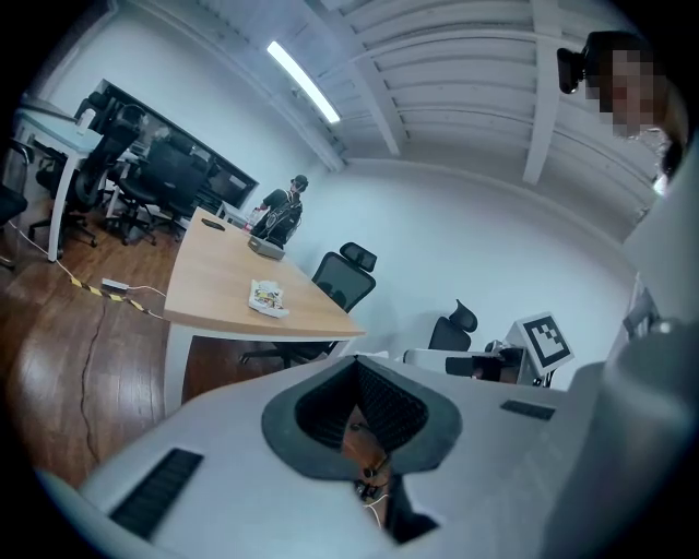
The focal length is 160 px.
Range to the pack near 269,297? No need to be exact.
44 centimeters.

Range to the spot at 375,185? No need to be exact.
220 centimeters.

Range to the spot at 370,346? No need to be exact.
157 centimeters.

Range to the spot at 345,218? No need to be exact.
227 centimeters.

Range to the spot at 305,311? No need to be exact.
60 centimeters.

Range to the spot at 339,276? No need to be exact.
141 centimeters.

